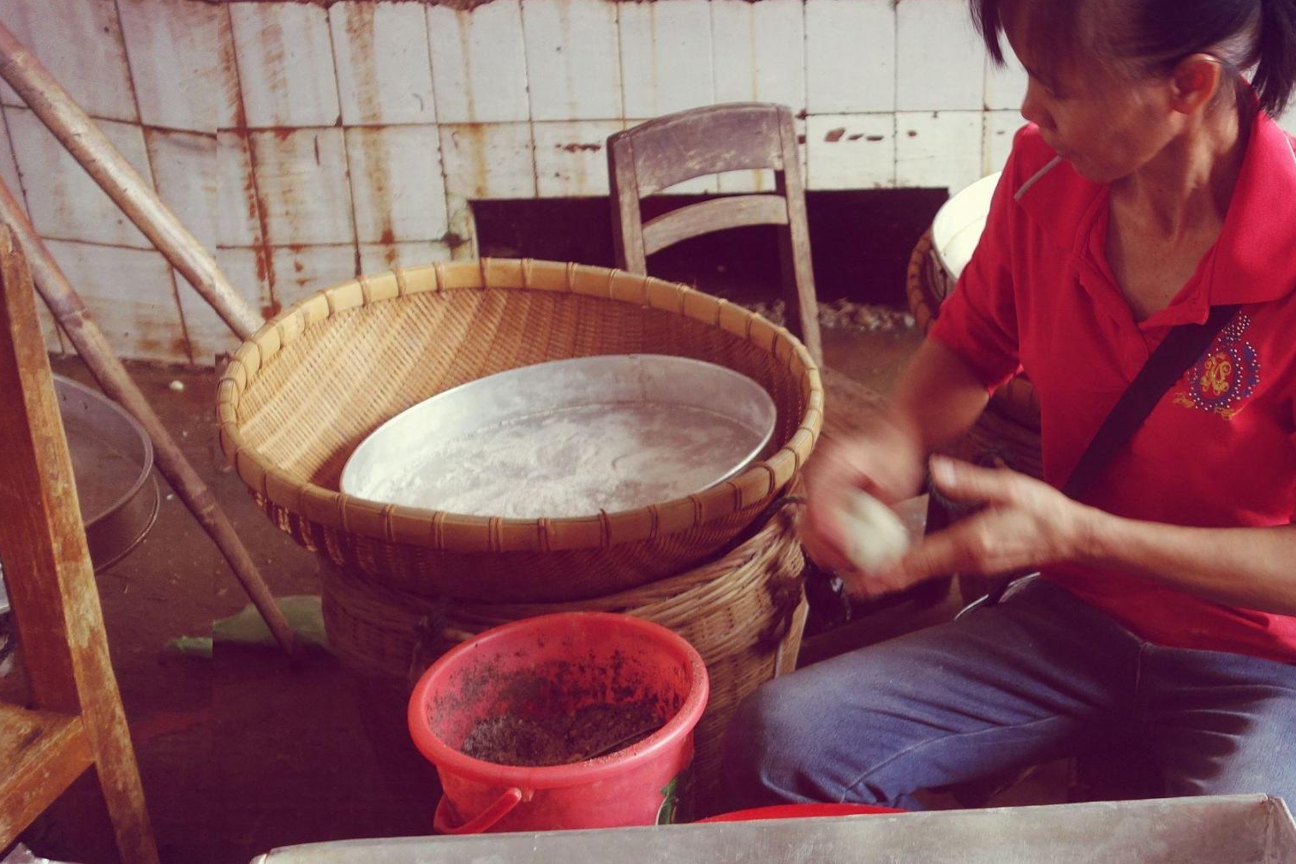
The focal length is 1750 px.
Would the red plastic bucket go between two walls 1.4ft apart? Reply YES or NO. YES
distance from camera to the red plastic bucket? The range from the camera to the red plastic bucket is 4.9ft.
